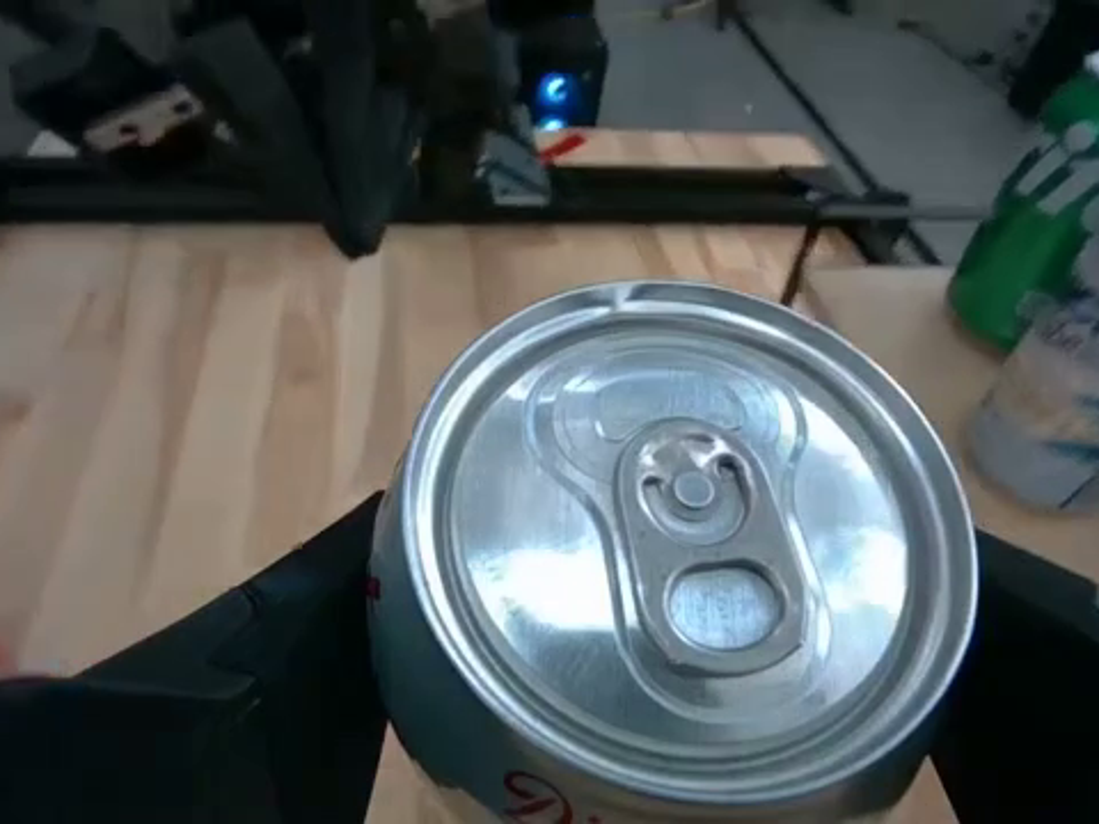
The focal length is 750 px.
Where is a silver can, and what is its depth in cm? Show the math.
Position in the image: (674, 559)
Endpoints: (374, 553), (974, 553)
Span in the image = 974 - 374 = 600 px
Physical span ≈ 6.3 cm
Distance from the camera = focal length * physical span / span in the image = 750 * 6.3 / 600 = 7.9 cm
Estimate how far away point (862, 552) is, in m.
0.077
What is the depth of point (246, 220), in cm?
60.1
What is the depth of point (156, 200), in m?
0.581
